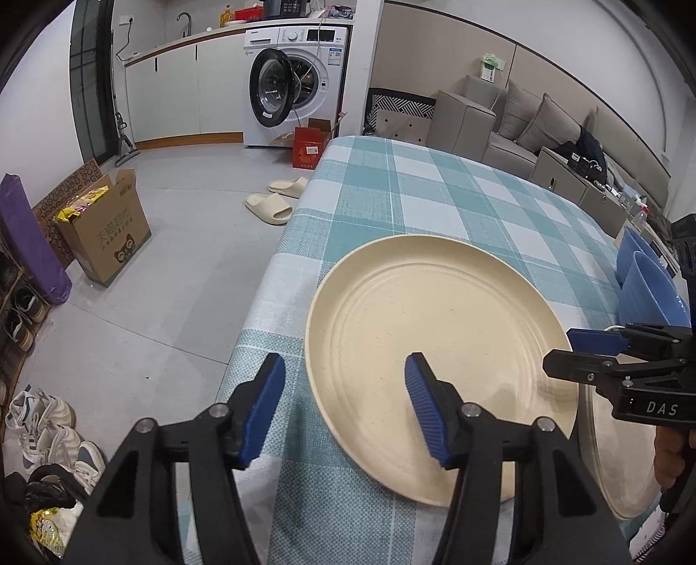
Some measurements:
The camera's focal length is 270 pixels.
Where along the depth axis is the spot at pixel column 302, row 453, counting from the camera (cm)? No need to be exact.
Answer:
About 12 centimetres from the camera.
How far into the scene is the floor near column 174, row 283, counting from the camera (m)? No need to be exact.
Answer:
0.74 metres, roughly.
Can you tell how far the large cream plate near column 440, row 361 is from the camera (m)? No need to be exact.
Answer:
Approximately 0.16 metres.
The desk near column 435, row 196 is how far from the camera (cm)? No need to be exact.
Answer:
Around 33 centimetres.
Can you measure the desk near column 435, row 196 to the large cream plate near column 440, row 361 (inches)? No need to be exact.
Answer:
Looks like 10 inches.
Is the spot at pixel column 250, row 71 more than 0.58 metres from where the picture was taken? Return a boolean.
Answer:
True
